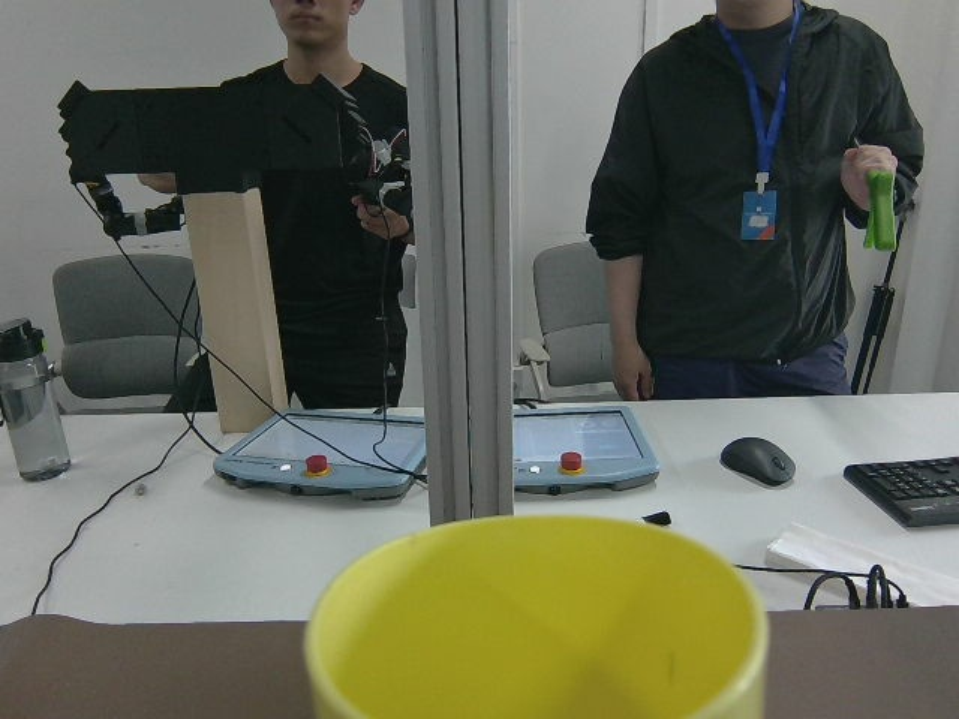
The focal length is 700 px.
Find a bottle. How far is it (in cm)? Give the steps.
Pixel: (32, 415)
Edge pixels: (11, 322), (44, 478)
Apparent span = sqrt((44 - 11)^2 + (478 - 322)^2) = 159 px
Physical span: about 23.6 cm
Distance = focal length * physical span / apparent span = 700 * 23.6 / 159 = 103.9 cm
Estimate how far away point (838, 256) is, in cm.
133.3
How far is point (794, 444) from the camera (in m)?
1.087
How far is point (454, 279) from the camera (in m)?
0.449
